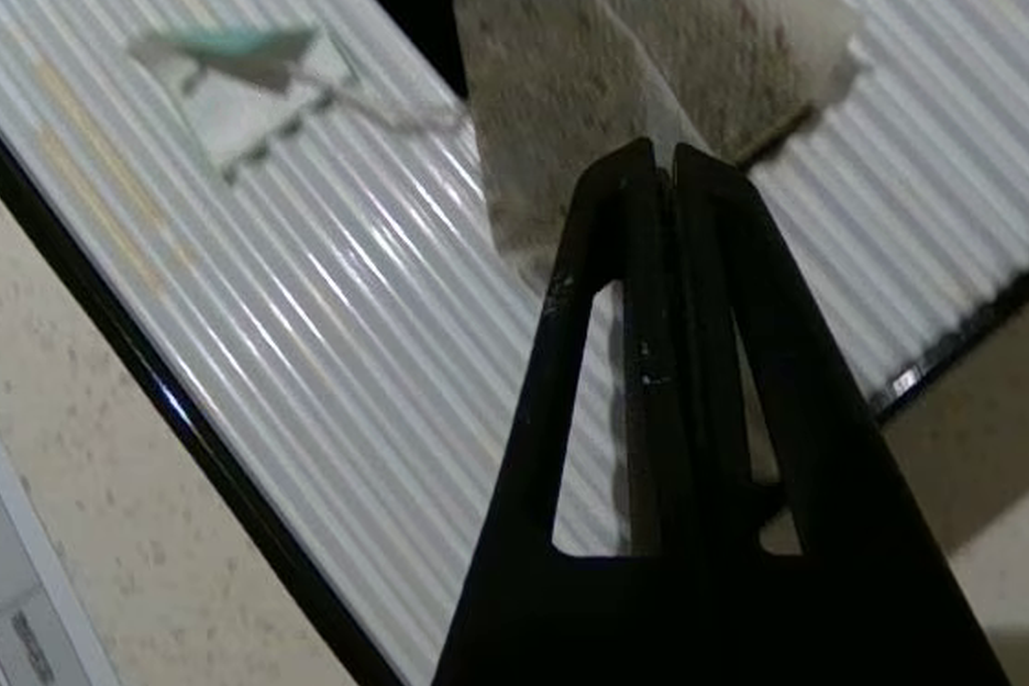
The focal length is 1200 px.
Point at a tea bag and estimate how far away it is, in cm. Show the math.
Position in the image: (637, 33)
Edge pixels: (465, 64), (846, 50)
Size in the image = √((846 - 465)² + (64 - 50)²) = 381 px
Real size ≈ 4.3 cm
Distance = focal length × real size / size in the image = 1200 × 4.3 / 381 = 13.5 cm
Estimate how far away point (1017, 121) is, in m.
0.13
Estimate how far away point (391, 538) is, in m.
0.14
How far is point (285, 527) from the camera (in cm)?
13.8
